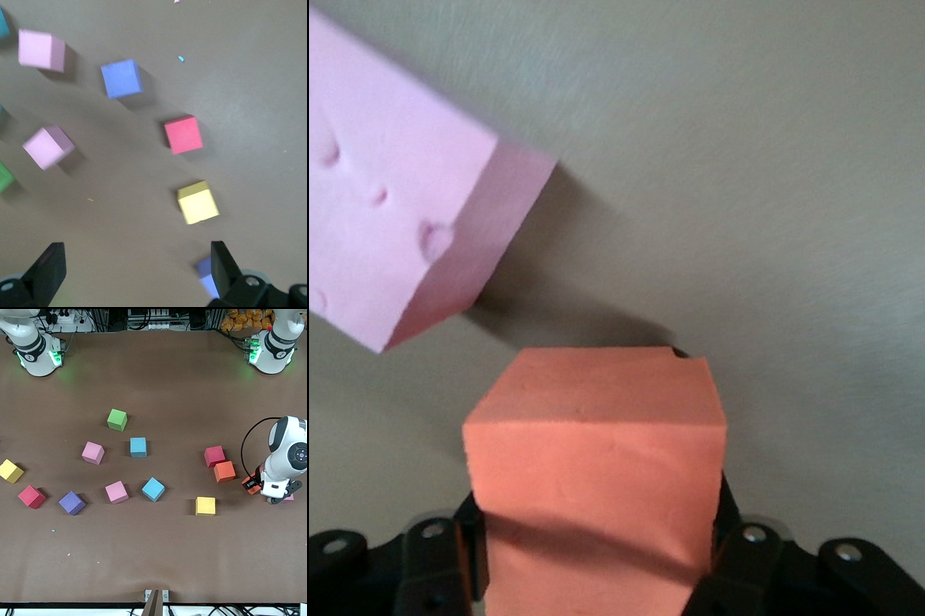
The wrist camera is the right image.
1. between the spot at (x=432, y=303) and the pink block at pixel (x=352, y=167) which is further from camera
The spot at (x=432, y=303).
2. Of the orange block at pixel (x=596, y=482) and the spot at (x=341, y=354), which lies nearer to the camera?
The orange block at pixel (x=596, y=482).
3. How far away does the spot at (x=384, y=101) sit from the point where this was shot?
11.1 cm.
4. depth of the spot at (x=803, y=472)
18.5 cm.
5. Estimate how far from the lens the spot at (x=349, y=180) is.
11.6 cm.
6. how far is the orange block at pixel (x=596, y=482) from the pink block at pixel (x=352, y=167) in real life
9.3 cm.
